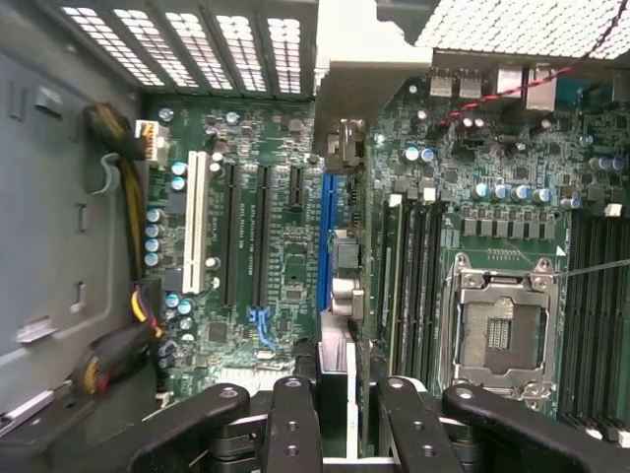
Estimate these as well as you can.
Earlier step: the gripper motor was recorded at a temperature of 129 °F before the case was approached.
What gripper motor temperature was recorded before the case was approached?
129 °F
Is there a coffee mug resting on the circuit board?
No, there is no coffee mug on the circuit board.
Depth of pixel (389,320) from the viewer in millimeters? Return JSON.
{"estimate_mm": 248}
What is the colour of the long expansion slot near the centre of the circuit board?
Blue
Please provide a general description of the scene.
The photo shows the inside of an open computer case containing a circuit board with expansion slots, memory slots and a metal-framed processor socket. A dark gripper reaches in from the bottom edge, near an upright card in the middle. Bundled cables run along the left side of the case.
